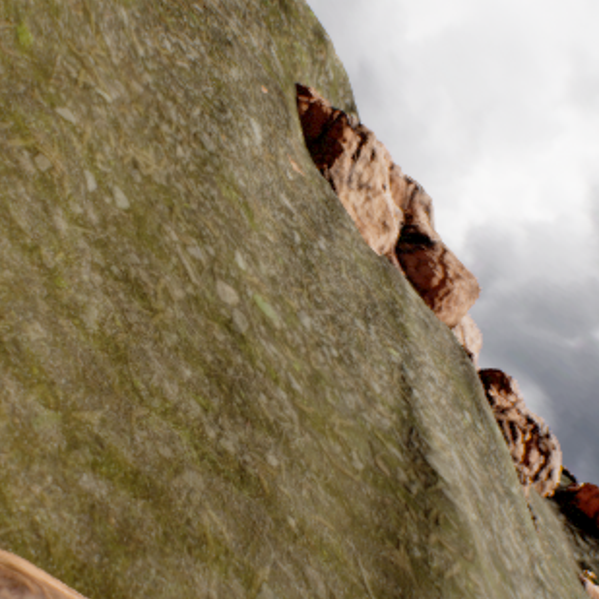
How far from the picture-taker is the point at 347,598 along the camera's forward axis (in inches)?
698

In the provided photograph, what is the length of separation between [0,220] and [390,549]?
16363mm

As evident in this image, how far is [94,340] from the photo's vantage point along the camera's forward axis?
16.6m

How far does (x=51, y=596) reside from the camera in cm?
807

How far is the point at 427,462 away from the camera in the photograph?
29107 millimetres

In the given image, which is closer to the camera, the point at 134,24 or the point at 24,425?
the point at 24,425

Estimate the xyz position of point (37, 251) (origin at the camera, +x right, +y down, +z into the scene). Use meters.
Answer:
(-7.34, -1.33, 16.68)

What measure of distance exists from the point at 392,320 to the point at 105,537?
31.0 metres

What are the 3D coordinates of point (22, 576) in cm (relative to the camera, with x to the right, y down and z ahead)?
(-373, 373, 780)

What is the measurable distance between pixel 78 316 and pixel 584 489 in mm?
60402

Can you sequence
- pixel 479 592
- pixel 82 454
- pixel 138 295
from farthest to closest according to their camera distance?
pixel 479 592
pixel 138 295
pixel 82 454

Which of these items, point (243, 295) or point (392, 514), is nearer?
point (392, 514)

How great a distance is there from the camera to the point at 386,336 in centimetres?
3792

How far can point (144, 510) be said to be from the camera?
13.9 meters

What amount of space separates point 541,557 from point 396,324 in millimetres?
17378

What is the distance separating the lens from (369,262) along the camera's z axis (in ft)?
154

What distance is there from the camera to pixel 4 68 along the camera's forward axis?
19.8 m

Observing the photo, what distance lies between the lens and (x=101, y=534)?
12.5 metres

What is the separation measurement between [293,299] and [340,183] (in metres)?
24.5

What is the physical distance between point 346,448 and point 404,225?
121 feet

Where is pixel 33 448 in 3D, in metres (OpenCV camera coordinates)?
(-5.67, 3.19, 12.50)

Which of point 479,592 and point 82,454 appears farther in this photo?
point 479,592

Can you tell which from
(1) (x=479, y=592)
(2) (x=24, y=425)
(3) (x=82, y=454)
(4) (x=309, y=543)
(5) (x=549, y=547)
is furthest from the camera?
(5) (x=549, y=547)
